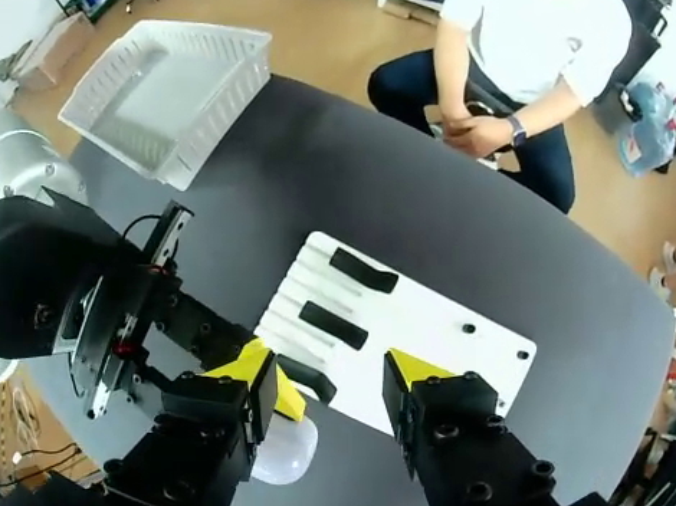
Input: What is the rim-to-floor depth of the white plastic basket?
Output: 78 mm
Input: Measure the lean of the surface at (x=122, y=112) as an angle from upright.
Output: 88°
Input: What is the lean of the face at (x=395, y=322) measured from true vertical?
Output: 90°
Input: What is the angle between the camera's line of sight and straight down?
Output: 13°
